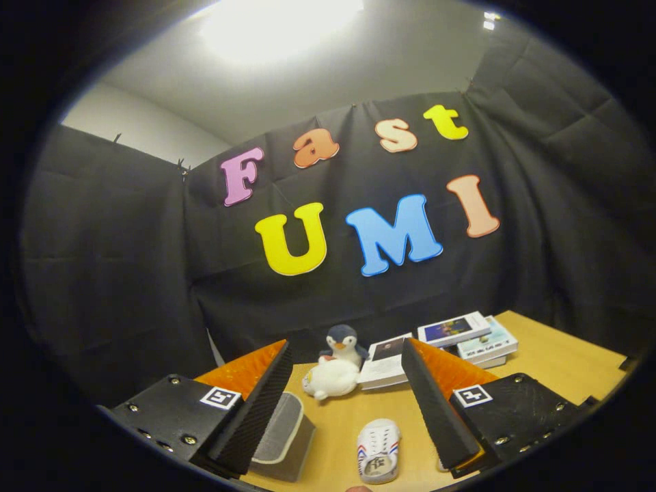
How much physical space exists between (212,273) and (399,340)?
978 millimetres

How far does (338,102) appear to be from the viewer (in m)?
2.29

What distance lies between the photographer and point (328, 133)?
103.1cm

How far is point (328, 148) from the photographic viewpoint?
101.9 cm

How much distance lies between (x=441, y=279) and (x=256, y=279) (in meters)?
0.83

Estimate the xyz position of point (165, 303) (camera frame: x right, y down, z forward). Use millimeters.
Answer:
(-800, 304, 843)

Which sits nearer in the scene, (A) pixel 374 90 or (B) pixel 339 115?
(B) pixel 339 115

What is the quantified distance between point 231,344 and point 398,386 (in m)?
0.91

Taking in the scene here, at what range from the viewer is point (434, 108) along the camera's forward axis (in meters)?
0.87

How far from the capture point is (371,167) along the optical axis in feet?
3.14

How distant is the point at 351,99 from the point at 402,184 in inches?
88.05

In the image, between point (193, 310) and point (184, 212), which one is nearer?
point (193, 310)

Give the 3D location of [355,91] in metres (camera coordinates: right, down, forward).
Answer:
(0.269, -2.140, 2.062)

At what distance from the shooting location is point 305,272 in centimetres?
98.3

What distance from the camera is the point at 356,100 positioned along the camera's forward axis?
225.1cm

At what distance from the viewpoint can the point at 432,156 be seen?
2.874 feet

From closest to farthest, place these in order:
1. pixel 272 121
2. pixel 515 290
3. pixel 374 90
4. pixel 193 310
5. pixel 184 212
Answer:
1. pixel 515 290
2. pixel 193 310
3. pixel 184 212
4. pixel 374 90
5. pixel 272 121

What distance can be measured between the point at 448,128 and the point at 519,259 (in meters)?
0.79

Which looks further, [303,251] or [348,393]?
[303,251]

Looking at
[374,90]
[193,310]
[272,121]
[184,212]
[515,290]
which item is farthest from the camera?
[272,121]

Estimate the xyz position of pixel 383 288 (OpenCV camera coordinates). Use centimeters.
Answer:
(22.7, 20.4, 89.7)

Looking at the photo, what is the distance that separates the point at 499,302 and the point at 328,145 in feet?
3.81

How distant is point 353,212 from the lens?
95.6 centimetres
